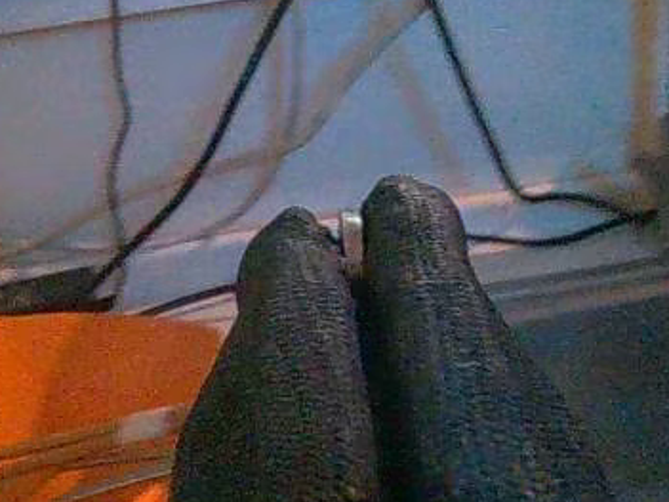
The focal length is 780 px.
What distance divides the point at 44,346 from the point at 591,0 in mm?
392

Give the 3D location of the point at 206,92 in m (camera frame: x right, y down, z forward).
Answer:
(-0.083, -0.101, 0.488)

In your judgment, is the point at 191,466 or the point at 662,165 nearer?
the point at 191,466

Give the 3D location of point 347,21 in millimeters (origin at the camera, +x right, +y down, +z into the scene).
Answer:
(8, -146, 487)

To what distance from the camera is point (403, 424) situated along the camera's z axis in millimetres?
68

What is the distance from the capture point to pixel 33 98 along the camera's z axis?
47.5cm

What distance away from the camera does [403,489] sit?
2.56 inches

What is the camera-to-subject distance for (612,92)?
1.704 ft

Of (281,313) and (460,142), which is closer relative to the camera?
(281,313)

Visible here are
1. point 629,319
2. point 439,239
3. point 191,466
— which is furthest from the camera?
point 629,319

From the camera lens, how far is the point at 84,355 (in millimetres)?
400

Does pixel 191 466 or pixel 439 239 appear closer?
pixel 191 466

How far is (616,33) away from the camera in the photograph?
1.654ft

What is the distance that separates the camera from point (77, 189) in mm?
500

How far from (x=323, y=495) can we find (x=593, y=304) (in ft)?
1.492

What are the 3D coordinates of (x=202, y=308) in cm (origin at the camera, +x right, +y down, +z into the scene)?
(-8.8, 3.8, 51.5)

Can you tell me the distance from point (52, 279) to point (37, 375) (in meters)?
0.128

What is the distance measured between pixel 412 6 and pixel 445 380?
1.496ft

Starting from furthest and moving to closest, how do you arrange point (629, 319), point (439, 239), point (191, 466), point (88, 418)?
point (629, 319) → point (88, 418) → point (439, 239) → point (191, 466)

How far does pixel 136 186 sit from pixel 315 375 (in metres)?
0.454

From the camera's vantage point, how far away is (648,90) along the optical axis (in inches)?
20.51

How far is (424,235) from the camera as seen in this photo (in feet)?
0.285

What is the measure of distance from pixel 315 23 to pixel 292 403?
0.448 metres
